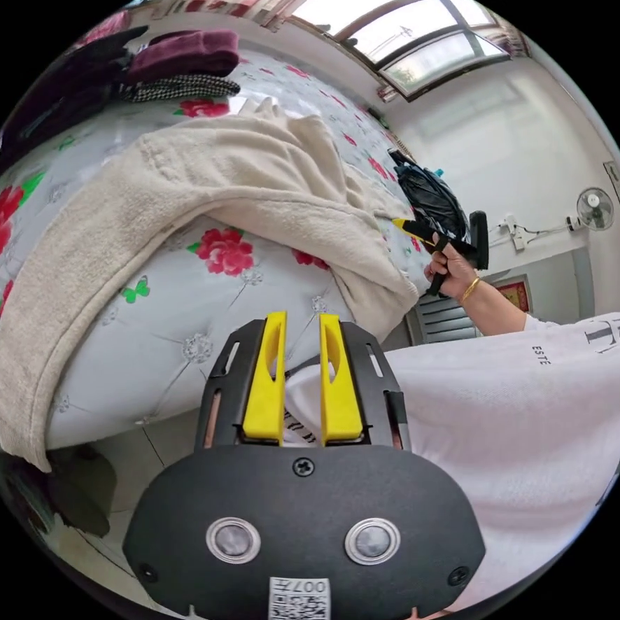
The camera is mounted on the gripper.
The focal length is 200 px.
sensor-to-surface at (299, 262) distance: 12.2 inches.
the surface at (292, 249) z distance from camera: 12.2 inches.
the surface at (397, 151) distance to camera: 38.6 inches.
camera-to-surface at (330, 287) distance: 13.1 inches.
larger camera distance the surface at (283, 248) or the surface at (383, 171): The surface at (383, 171).
the surface at (439, 314) depth value: 64.2 inches.
the surface at (383, 171)–the surface at (397, 151) distance: 19.9 inches.
direct distance the surface at (292, 249)–the surface at (299, 262): 0.9 inches.
